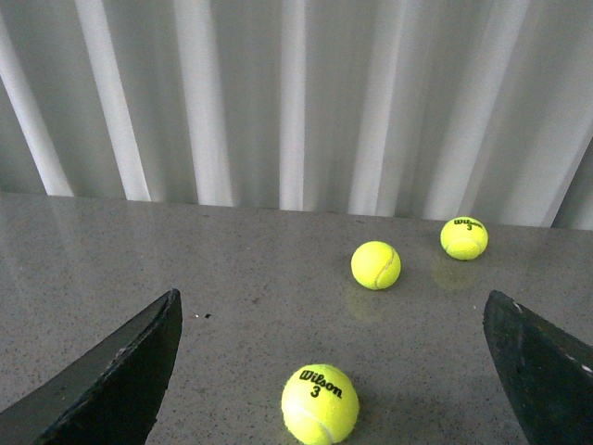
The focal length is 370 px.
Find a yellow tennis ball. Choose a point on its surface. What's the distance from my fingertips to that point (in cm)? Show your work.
Where the fingertips would meet: pixel (328, 305), depth ≈ 10.2 cm
Yellow tennis ball: pixel (319, 403), depth ≈ 30.5 cm
Forward = object depth − fingertip depth = 30.5 − 10.2 = 20.3 cm
Right of the fingertips ≈ 1.0 cm
Down from the fingertips ≈ 12.4 cm
Distance = √(forward² + right² + down²) = √(20.3² + 1.0² + 12.4²) = 23.8 cm
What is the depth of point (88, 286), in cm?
49.8
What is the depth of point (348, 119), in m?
0.610
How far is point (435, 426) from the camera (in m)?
0.346
